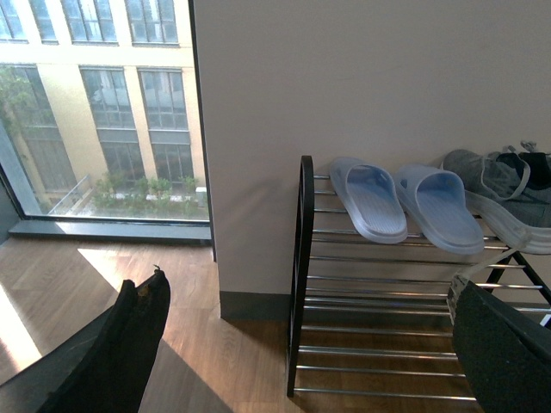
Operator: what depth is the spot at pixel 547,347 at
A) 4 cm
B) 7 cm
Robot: B
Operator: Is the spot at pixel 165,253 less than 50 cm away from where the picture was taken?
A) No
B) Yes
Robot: A
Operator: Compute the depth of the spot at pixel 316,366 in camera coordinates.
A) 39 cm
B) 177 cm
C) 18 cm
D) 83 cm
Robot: D
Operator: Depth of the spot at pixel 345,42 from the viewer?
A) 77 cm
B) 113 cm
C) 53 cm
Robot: C
